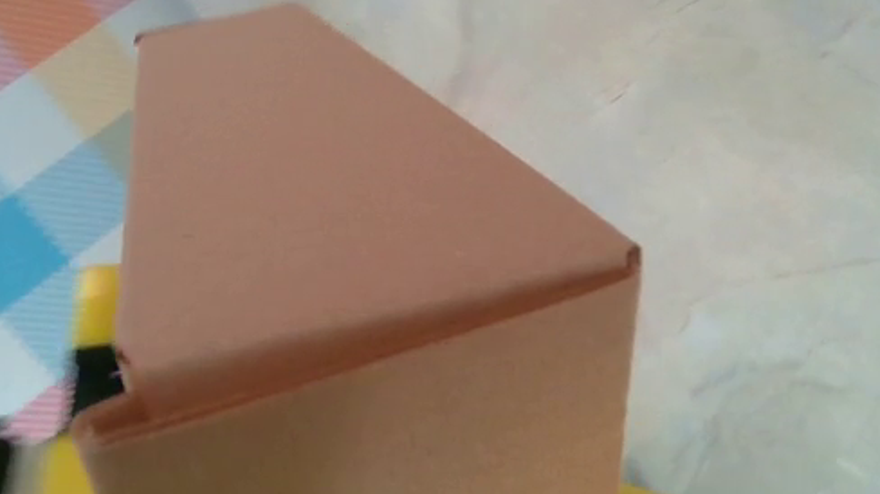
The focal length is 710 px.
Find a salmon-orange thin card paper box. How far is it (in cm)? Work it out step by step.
Position in the image: (354, 466)
Edges: (117, 328), (627, 381)
Size in pixels = √((627 − 117)² + (381 − 328)²) = 513 px
Real size ≈ 4.1 cm
Depth = focal length × real size / size in pixels = 710 × 4.1 / 513 = 5.7 cm
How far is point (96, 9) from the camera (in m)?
0.72
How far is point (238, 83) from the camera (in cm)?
10.3
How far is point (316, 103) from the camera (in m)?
0.09
